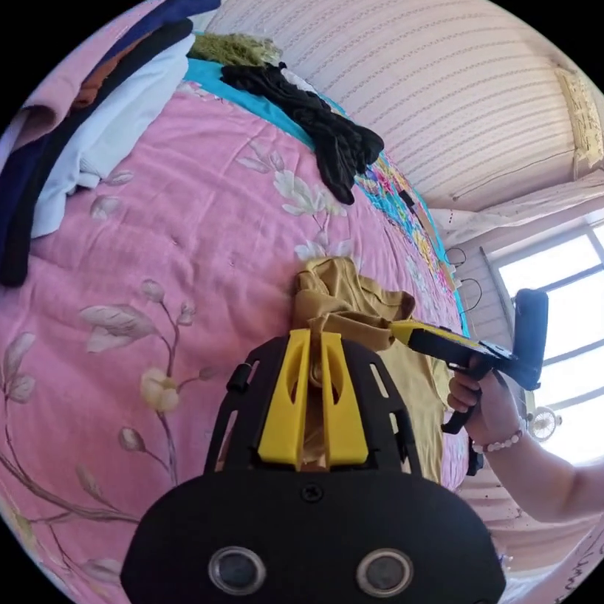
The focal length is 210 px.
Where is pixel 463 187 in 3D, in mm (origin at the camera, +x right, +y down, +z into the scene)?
(1695, -1321, 1653)

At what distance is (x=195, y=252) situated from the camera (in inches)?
7.91

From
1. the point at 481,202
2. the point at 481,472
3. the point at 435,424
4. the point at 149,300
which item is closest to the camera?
the point at 149,300

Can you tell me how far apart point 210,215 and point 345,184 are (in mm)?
373

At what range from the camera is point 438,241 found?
153.4 centimetres

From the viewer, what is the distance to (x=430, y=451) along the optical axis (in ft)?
1.187

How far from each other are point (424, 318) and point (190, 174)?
68.1 cm

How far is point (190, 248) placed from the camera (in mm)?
198

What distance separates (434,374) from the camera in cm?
51.3

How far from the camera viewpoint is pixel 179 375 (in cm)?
15.0

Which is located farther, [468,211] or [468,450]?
[468,211]

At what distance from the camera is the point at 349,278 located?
1.194 feet

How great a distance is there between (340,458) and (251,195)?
323mm

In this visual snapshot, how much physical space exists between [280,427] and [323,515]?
0.110 feet

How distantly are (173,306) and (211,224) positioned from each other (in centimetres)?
10.8

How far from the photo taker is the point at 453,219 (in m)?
1.798

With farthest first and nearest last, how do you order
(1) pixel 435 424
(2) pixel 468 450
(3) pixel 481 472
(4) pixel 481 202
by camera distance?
1. (4) pixel 481 202
2. (3) pixel 481 472
3. (2) pixel 468 450
4. (1) pixel 435 424

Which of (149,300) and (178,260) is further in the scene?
(178,260)

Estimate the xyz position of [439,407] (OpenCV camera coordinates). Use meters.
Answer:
(0.388, 0.289, 0.451)

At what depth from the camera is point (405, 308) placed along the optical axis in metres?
0.468

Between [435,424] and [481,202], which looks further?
[481,202]

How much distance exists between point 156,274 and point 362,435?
8.00 inches

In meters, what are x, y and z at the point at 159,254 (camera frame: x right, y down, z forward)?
(-0.138, -0.049, 0.175)
